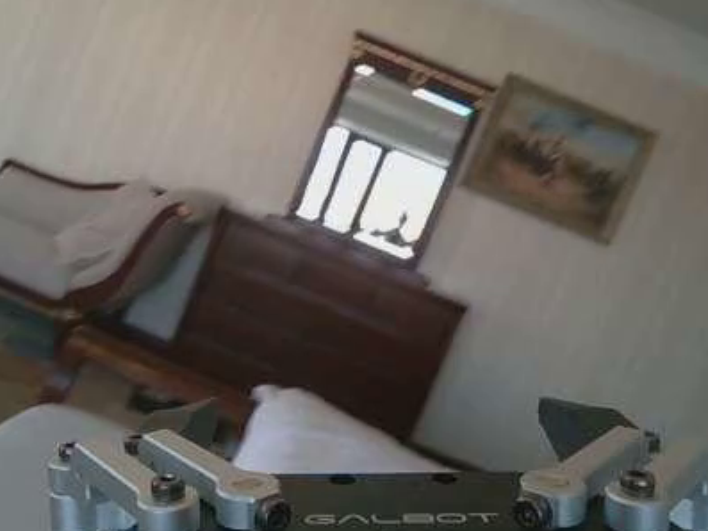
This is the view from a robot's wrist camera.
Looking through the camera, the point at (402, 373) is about 10.2 feet away.
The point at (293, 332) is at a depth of 10.1 feet.
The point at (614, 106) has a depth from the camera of 11.3 feet.
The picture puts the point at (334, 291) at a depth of 10.1 feet.
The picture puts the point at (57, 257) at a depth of 9.7 feet.
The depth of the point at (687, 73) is 11.2 feet.
